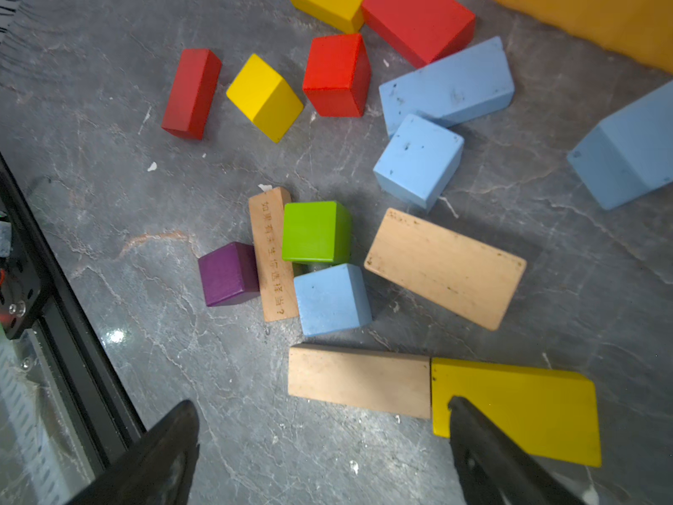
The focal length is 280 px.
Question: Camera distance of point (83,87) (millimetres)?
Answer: 277 mm

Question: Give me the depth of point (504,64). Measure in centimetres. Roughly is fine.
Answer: 14 cm

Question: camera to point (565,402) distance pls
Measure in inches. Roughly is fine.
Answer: 5 in

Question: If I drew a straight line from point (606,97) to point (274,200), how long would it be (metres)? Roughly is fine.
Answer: 0.17 m

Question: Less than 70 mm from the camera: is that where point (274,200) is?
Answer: No

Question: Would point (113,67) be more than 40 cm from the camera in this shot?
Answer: No

